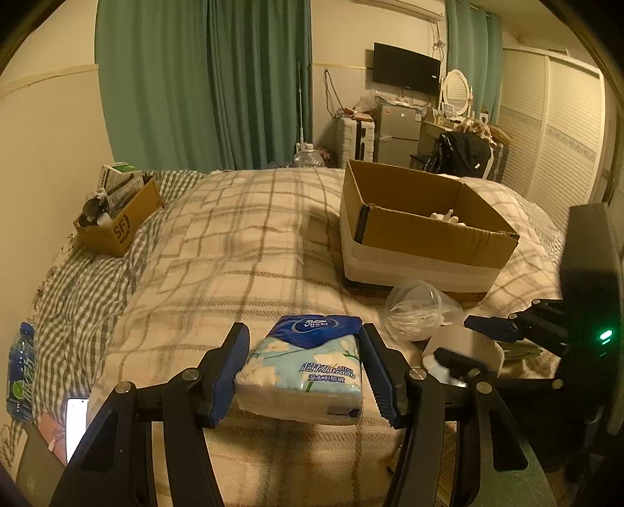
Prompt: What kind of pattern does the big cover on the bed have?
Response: A plaid check pattern

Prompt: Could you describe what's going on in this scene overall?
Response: Two dark gripper jaws are on either side of a blue and white plastic-wrapped package above a bed. Cardboard boxes and a clear plastic container also sit on the bed. Behind it are green curtains, a wall-mounted screen, a small fridge, a suitcase and a white wardrobe.

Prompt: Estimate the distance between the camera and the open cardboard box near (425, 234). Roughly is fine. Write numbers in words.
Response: twenty-one centimetres

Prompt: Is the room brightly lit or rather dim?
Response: Rather dim, with a warm tint

